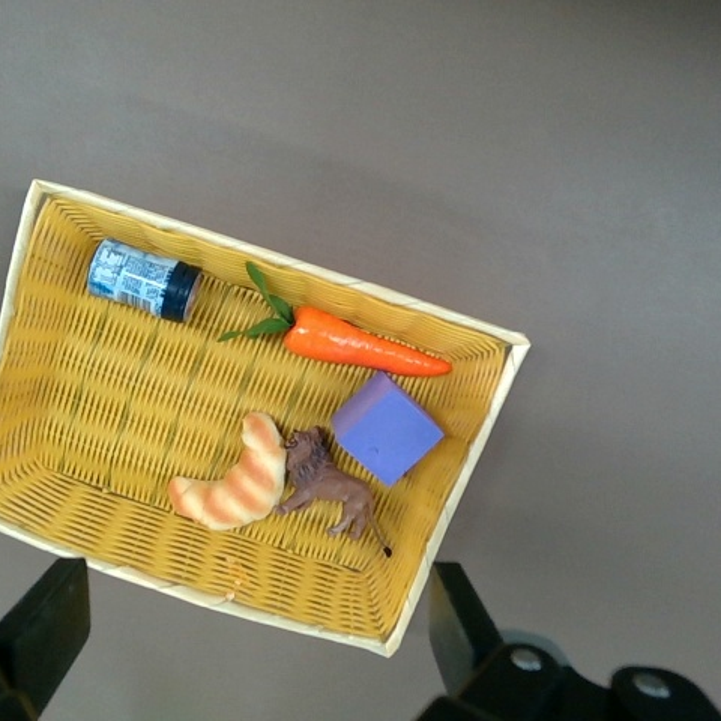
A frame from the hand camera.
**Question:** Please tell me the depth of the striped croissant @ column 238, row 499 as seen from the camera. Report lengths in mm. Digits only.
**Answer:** 492

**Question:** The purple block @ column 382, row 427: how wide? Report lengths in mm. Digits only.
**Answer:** 75

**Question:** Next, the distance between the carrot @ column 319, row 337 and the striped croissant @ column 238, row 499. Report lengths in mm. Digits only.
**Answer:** 154

